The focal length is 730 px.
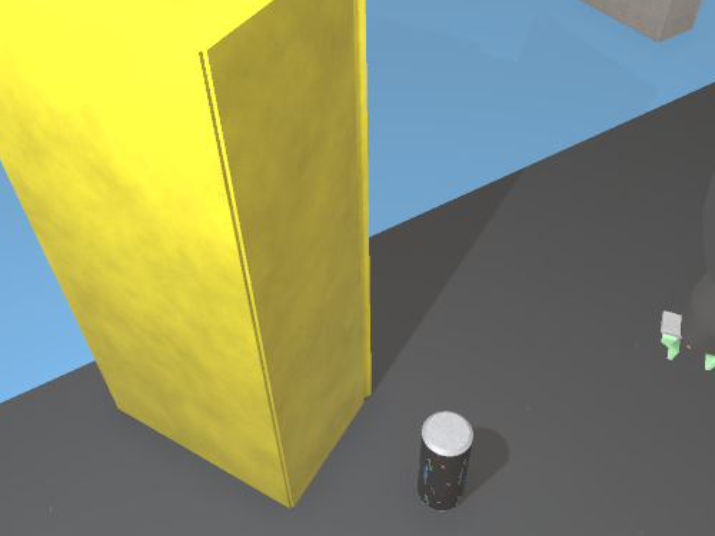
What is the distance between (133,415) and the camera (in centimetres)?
93.0

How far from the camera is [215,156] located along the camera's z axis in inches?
18.72

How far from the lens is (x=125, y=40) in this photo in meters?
0.445

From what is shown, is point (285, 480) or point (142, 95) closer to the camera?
point (142, 95)

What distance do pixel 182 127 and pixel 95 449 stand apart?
1.899ft

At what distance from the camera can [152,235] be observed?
0.590m

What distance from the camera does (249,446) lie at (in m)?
0.787

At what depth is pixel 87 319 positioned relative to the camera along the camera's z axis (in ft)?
2.598

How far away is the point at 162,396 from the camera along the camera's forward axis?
82.8 centimetres

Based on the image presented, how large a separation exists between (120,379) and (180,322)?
243 millimetres

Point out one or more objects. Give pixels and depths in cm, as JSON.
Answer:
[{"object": "can", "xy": [444, 459], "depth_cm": 75.5}]

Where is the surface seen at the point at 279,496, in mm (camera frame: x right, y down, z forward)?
(-90, 264, 841)

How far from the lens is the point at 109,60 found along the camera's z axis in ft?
1.531

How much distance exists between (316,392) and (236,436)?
0.101 m

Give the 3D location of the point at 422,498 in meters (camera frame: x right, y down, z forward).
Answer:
(0.074, 0.264, 0.843)

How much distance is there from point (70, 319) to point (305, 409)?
1509 millimetres
